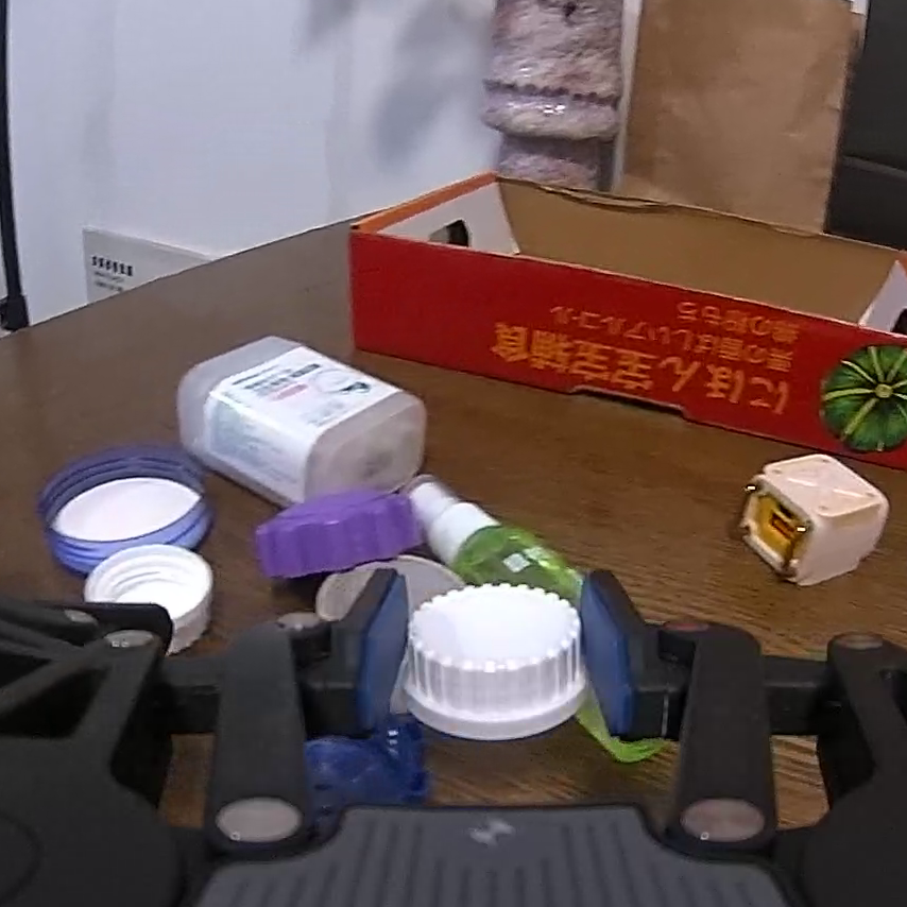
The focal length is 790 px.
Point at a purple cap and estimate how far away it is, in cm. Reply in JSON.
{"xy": [335, 529], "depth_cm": 23.3}
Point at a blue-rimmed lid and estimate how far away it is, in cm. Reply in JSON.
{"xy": [110, 500], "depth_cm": 28.8}
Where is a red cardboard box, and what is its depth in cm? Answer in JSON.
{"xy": [819, 342], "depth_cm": 35.7}
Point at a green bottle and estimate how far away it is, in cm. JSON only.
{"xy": [482, 548], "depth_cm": 24.6}
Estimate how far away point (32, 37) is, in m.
1.19
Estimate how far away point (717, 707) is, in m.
0.08
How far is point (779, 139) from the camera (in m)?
0.64
